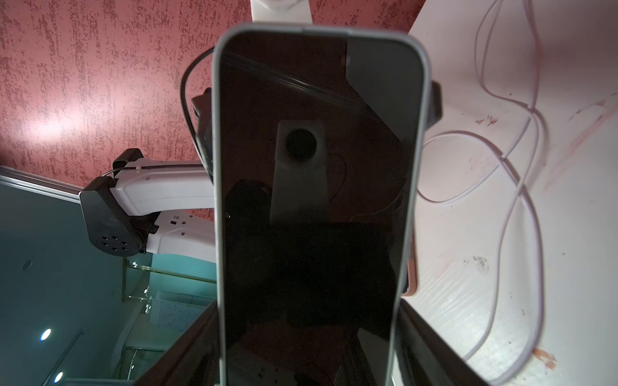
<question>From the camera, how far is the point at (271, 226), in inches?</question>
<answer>3.2 in</answer>
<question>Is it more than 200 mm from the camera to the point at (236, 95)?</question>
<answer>no</answer>
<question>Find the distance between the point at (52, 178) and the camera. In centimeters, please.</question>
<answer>64.0 cm</answer>
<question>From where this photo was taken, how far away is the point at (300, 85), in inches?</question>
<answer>2.9 in</answer>
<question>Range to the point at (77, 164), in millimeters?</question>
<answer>624 mm</answer>
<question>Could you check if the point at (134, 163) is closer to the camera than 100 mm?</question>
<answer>no</answer>
